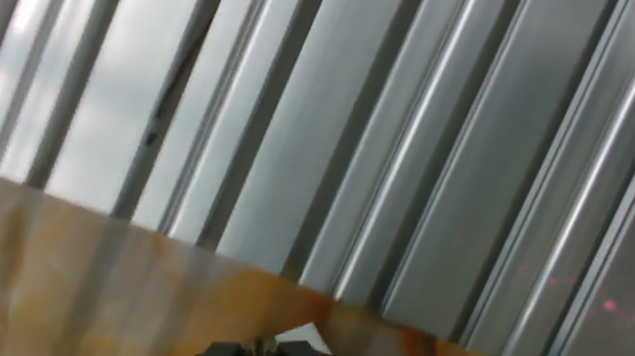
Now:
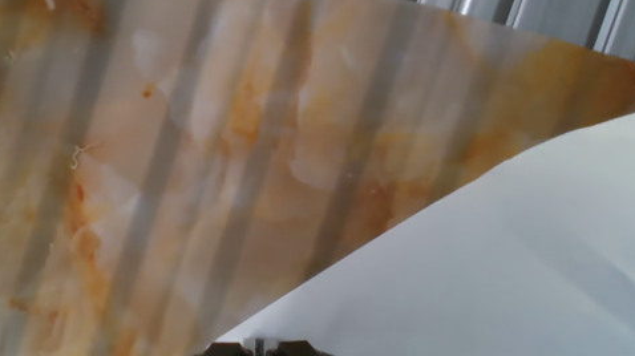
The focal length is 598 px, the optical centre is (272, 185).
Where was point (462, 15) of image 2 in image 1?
[169, 237]
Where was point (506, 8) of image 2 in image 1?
[210, 233]
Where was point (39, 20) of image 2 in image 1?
out of view
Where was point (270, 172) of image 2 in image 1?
out of view
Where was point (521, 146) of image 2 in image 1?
out of view
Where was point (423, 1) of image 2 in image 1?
[133, 219]
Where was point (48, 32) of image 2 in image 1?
out of view
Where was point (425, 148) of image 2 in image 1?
[127, 354]
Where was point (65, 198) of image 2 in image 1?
out of view
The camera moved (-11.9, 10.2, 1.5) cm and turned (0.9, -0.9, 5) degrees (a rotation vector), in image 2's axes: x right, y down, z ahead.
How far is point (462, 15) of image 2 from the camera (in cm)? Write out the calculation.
Same point in image 1: (169, 237)
Lens distortion: small
Corrected for the turn = (169, 237) rotated by (-0.9, 0.9, -5) degrees = (184, 255)
Parallax in x = 184 - 462 = -278 px
Pixels from centre = 184 - 272 = -88 px
Depth = (focal length * move right - pixels from centre * move ahead) / parallax = (598 * (-11.9) - (-88) * 1.5) / (-278) = (-7116.2 - (-132)) / (-278) = -6984.2 / (-278) = 25.1 cm
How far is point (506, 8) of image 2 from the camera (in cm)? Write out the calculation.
Same point in image 1: (210, 233)
Lens distortion: small
Corrected for the turn = (210, 233) rotated by (-0.9, 0.9, -5) degrees = (224, 247)
Parallax in x = 224 - 506 = -282 px
Pixels from centre = 224 - 272 = -48 px
Depth = (focal length * move right - pixels from centre * move ahead) / parallax = (598 * (-11.9) - (-48) * 1.5) / (-282) = (-7116.2 - (-72)) / (-282) = -7044.2 / (-282) = 25.0 cm
